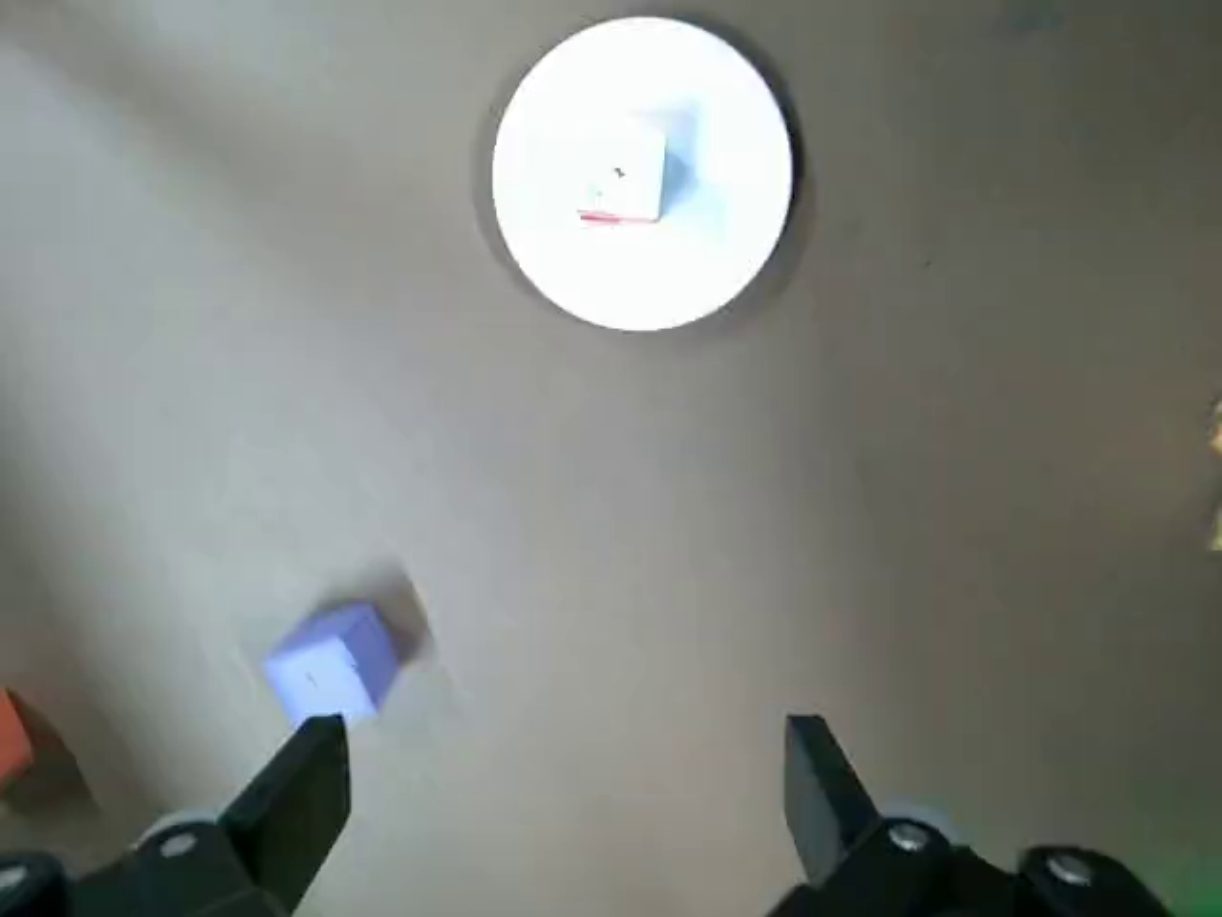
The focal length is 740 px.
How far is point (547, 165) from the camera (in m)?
0.466
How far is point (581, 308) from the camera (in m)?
0.480
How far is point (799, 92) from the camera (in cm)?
46.3
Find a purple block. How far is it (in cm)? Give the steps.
Pixel: (333, 658)
Endpoints: (279, 699), (394, 635)
Apparent size = √((394 - 279)² + (699 - 635)²) = 132 px
Physical size ≈ 8.8 cm
Depth = focal length · physical size / apparent size = 740 · 8.8 / 132 = 49.3 cm
